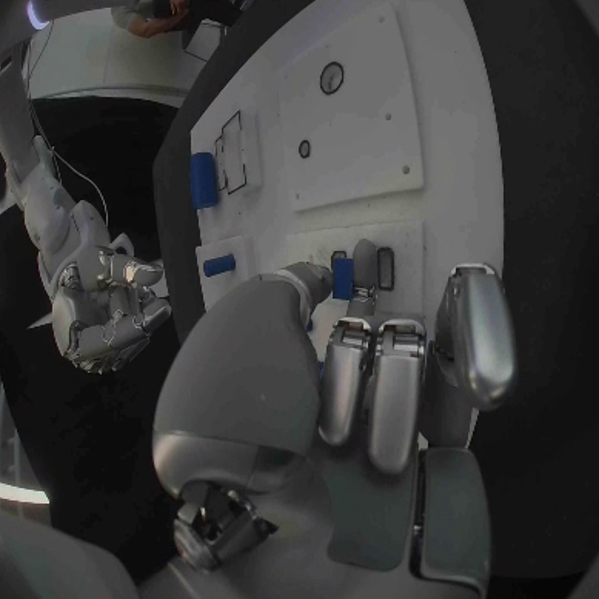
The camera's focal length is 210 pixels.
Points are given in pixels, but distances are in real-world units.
### distance from the point at (205,288) to the point at (407,90)?
About 32.5 cm, straight-line.

### Work out which of the point at (407,90) and the point at (247,210) is closer to the camera.
The point at (407,90) is nearer the lens.

### Distance from the point at (427,202) to the point at (262,62)?
Around 20.4 cm, point to point.

